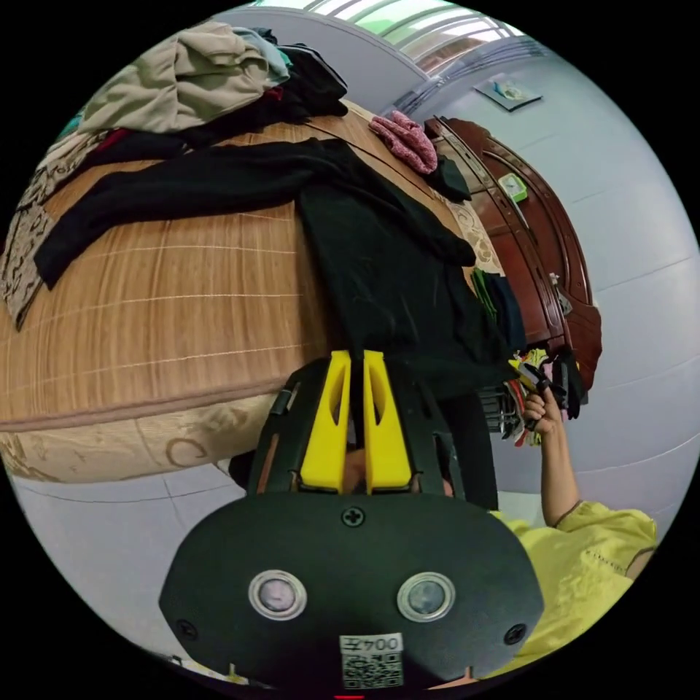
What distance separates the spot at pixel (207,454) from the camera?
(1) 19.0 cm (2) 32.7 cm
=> (1) 19.0 cm
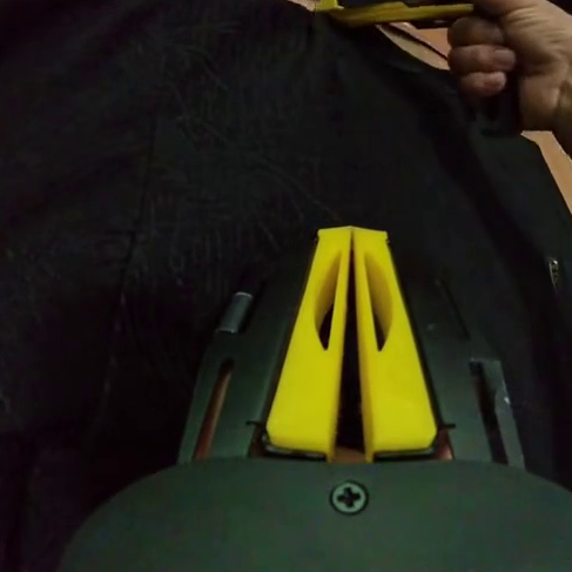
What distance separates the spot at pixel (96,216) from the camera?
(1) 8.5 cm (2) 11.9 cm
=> (2) 11.9 cm
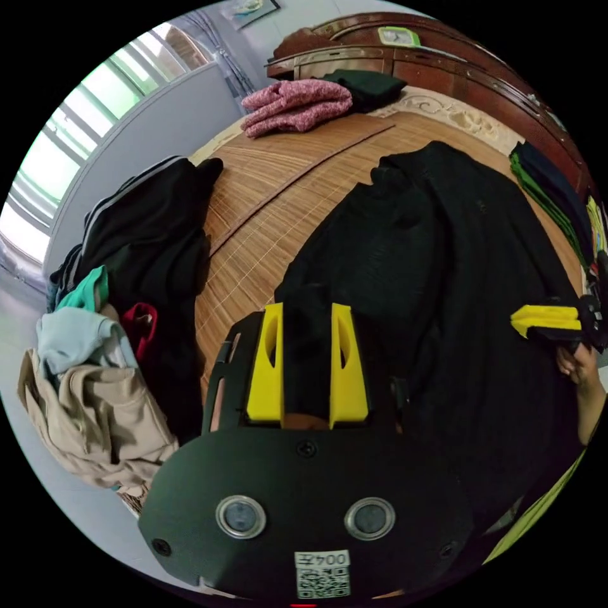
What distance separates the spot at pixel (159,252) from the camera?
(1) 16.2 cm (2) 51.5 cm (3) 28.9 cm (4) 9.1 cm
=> (3) 28.9 cm
